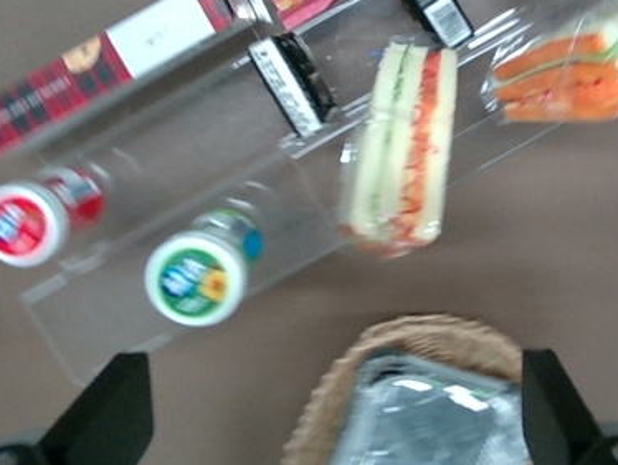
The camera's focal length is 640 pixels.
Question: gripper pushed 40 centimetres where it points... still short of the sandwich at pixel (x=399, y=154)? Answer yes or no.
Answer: No

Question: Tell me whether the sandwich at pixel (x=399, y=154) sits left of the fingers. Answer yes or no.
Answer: No

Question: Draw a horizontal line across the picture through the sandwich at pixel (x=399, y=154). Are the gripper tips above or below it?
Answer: Below

